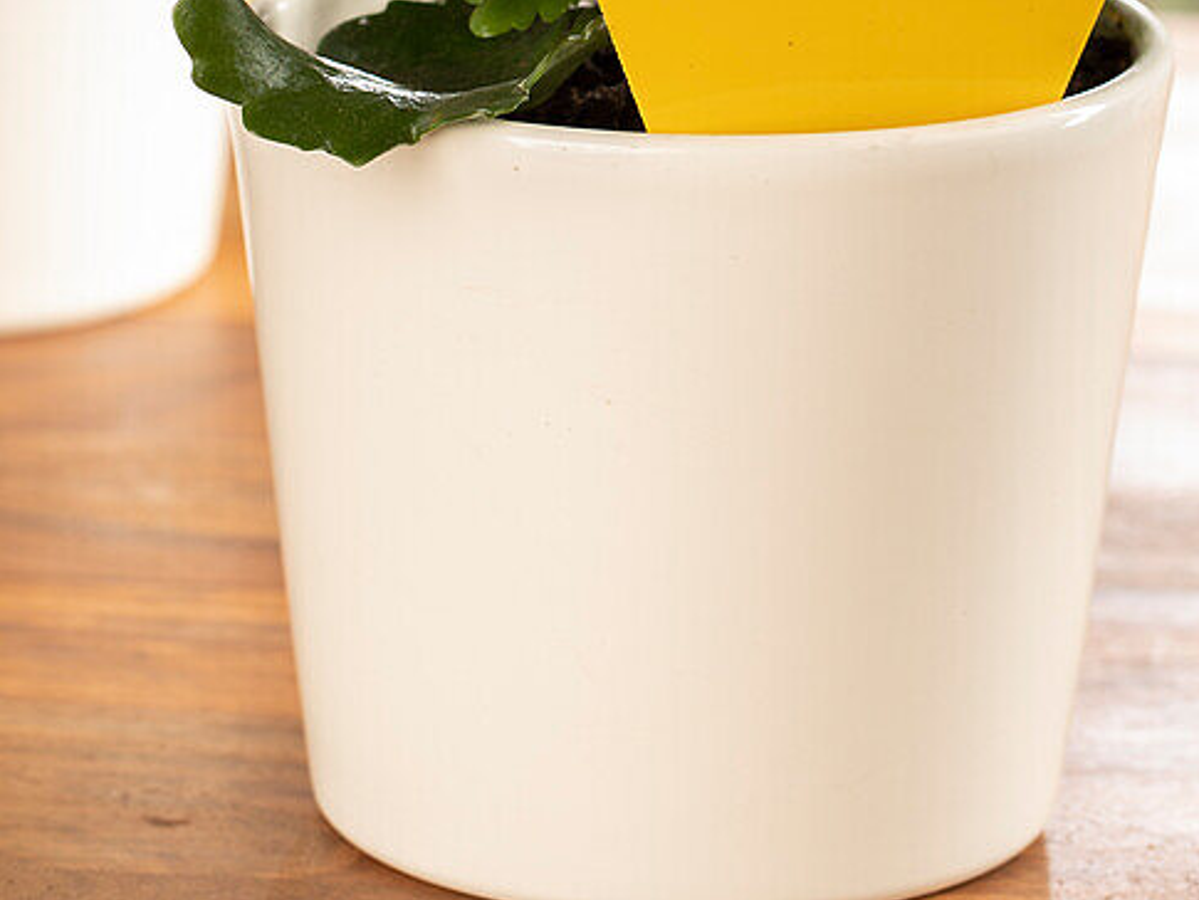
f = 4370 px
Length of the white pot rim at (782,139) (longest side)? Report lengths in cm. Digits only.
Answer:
13.6
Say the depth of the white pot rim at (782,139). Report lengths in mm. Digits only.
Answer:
627
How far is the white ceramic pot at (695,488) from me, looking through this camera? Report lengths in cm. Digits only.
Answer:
63.7
